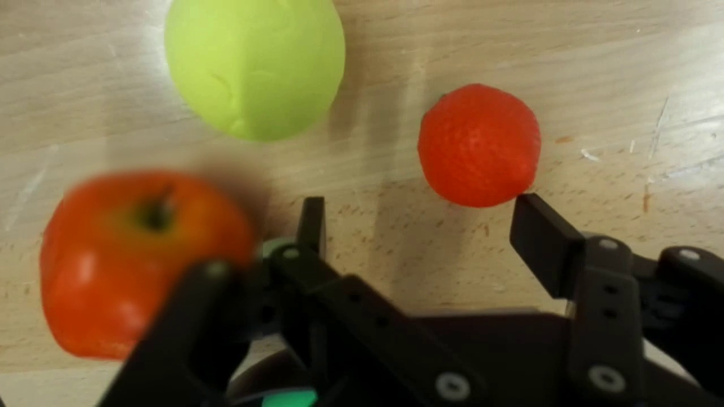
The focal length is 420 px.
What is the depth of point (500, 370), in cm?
7.7
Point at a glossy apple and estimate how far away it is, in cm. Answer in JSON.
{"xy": [142, 265], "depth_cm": 13.9}
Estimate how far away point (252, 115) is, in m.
0.141
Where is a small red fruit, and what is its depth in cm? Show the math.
Position in the image: (480, 146)
Endpoints: (419, 134), (539, 158)
Size in the image = sqrt((539 - 419)**2 + (158 - 134)**2) = 122 px
Actual size ~ 4.1 cm
Depth = focal length * actual size / size in the image = 420 * 4.1 / 122 = 14.1 cm
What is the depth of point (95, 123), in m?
0.202
